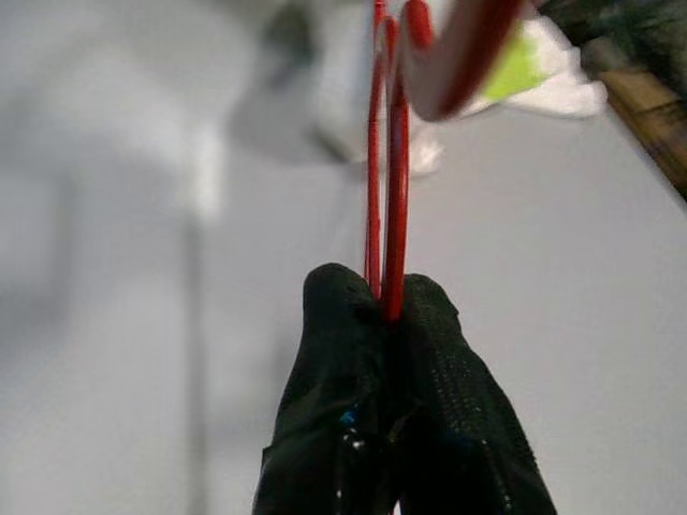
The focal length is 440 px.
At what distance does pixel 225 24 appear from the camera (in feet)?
0.891

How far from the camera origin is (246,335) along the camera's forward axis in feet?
0.642

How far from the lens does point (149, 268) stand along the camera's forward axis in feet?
0.607

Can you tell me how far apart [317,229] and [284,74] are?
4.27 inches

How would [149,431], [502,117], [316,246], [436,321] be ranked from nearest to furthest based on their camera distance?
1. [436,321]
2. [149,431]
3. [316,246]
4. [502,117]

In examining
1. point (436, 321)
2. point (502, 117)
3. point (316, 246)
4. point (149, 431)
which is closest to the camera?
point (436, 321)

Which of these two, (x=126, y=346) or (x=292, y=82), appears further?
(x=292, y=82)

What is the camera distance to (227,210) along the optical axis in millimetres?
213

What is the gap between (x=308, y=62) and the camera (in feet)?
0.929

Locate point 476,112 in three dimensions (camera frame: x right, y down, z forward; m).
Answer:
(0.114, -0.124, 0.373)

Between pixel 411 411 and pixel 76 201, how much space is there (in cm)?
18.0

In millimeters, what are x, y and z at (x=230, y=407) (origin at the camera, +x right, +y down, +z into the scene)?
(-47, 63, 181)

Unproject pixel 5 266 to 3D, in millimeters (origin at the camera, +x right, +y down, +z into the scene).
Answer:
(-128, 4, 164)

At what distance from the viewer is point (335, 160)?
25.7 centimetres

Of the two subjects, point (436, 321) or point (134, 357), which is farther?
point (134, 357)

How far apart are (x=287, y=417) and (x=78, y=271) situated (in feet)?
0.488

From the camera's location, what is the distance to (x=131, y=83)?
23.0cm

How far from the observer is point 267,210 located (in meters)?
0.223

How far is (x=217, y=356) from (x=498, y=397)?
0.479ft

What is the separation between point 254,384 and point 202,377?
0.023m

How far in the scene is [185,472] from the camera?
6.49 inches

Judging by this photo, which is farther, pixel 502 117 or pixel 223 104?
pixel 502 117

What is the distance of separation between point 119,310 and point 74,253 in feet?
0.096
